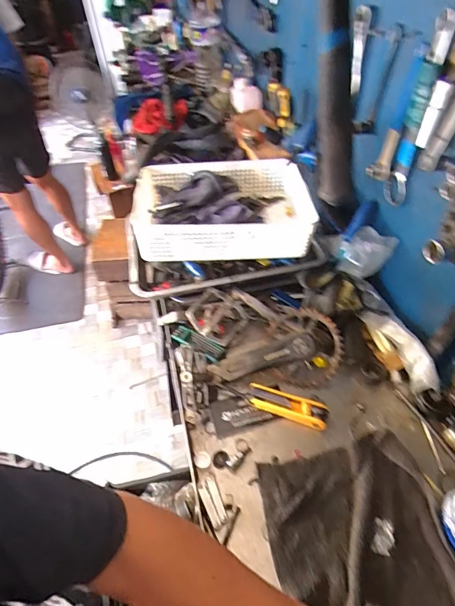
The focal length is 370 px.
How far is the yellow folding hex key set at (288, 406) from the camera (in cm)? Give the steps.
Endpoints: (249, 393), (327, 417)
Actual size ≈ 13.7 cm
Size in the image = sqrt((327 - 249)^2 + (417 - 393)^2) = 82 px
Distance = focal length * actual size / size in the image = 370 * 13.7 / 82 = 61.8 cm
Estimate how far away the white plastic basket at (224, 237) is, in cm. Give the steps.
Endpoints: (130, 217), (316, 210)
Actual size ≈ 37.9 cm
Size in the image = sqrt((316 - 130)^2 + (217 - 210)^2) = 186 px
Distance = focal length * actual size / size in the image = 370 * 37.9 / 186 = 75.4 cm
